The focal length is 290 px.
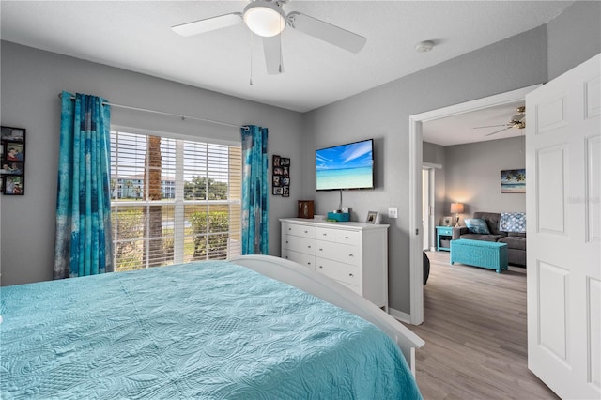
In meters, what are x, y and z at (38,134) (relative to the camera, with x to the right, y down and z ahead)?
(-2.27, -0.57, 2.52)

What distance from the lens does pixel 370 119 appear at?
3461 mm

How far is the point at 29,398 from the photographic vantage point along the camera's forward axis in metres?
0.73

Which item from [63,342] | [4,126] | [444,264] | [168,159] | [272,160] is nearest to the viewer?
[63,342]

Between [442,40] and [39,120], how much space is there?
3.50m

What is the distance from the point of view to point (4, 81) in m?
2.40

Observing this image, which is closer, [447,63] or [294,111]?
[447,63]

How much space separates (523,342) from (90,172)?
13.7ft

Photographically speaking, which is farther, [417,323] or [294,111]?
[294,111]

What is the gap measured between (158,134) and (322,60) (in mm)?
1915

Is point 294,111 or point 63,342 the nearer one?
point 63,342

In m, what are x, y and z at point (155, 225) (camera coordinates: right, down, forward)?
(-1.60, 0.28, 3.20)

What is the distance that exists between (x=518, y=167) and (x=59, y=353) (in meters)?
7.67

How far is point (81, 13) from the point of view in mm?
2049

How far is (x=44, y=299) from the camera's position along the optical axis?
4.77ft

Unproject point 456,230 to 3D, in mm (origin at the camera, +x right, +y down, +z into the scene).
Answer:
(3307, 646, 6137)

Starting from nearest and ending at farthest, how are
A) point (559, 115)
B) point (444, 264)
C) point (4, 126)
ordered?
point (559, 115)
point (4, 126)
point (444, 264)

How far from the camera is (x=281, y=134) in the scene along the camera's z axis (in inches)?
164

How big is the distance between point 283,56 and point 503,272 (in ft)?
16.3

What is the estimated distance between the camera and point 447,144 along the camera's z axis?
7113mm

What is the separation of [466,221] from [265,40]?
6137mm

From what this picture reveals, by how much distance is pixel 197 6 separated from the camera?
1968 millimetres

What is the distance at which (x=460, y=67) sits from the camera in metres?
2.66
